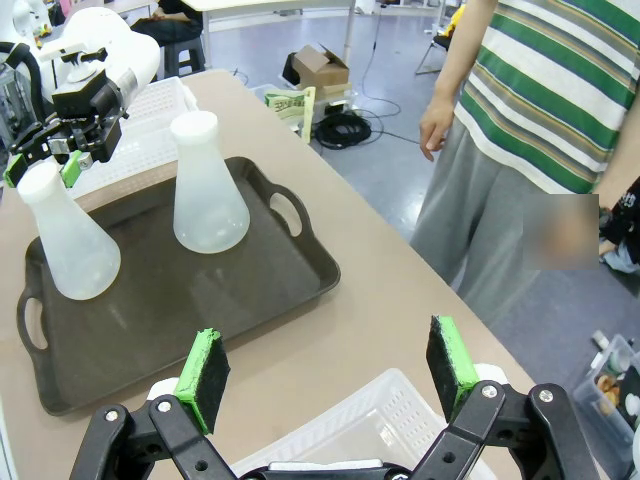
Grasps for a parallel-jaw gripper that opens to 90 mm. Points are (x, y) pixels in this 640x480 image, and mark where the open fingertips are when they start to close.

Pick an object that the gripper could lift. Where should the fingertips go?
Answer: [[165, 140], [230, 152]]

